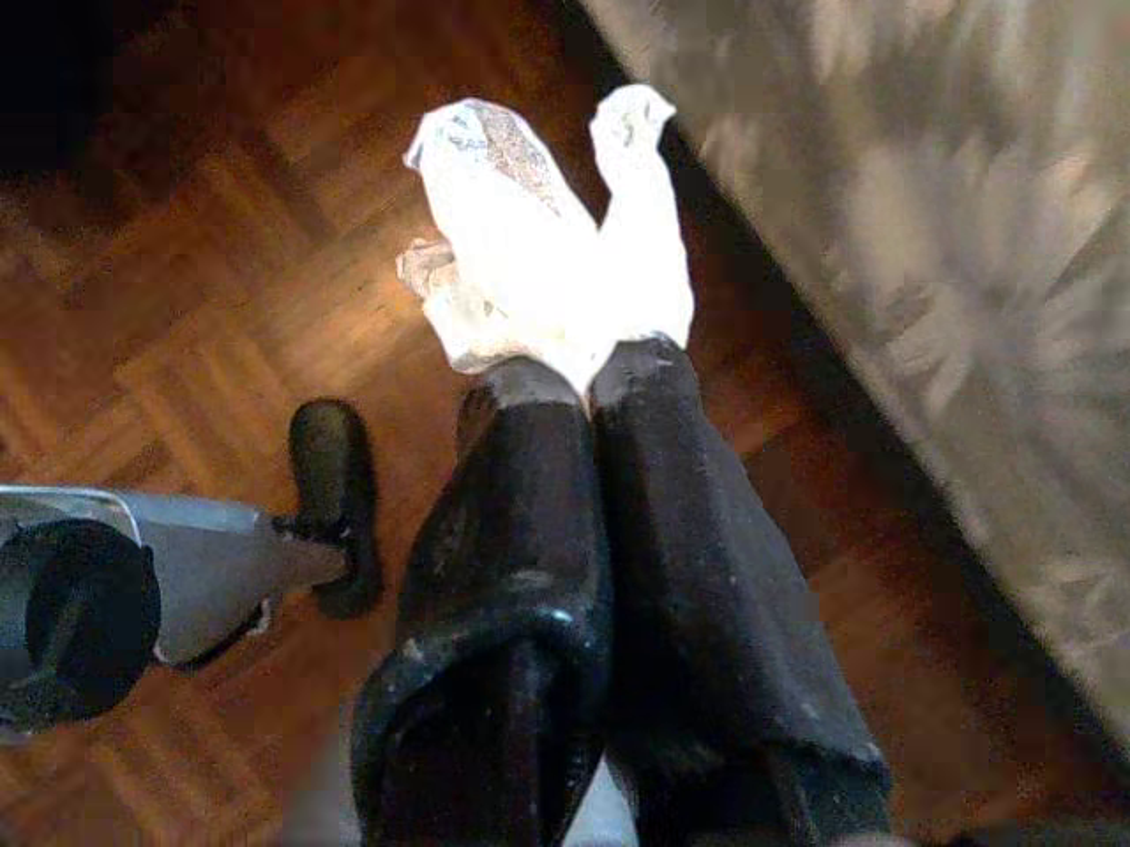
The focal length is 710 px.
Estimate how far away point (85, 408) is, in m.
0.670
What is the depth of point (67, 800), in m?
0.712
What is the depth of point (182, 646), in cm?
39.6
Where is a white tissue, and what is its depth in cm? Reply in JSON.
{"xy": [535, 283], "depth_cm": 8.8}
